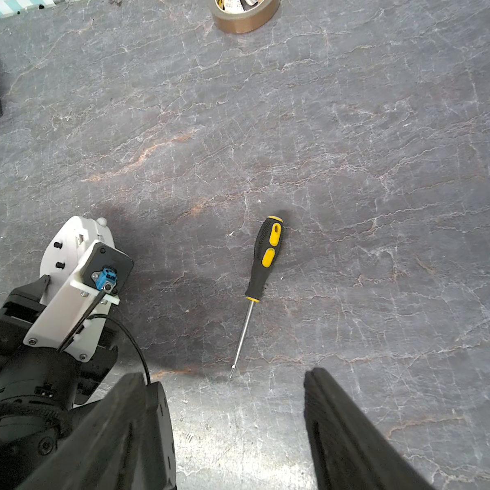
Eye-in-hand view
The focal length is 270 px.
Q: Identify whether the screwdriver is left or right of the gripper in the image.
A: right
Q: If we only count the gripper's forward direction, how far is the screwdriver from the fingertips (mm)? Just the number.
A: 189
